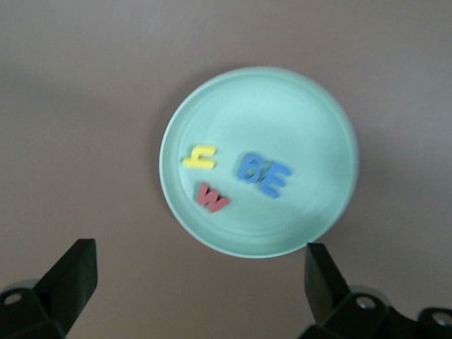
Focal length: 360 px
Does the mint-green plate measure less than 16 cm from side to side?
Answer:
no
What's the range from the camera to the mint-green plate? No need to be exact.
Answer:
approximately 37 cm
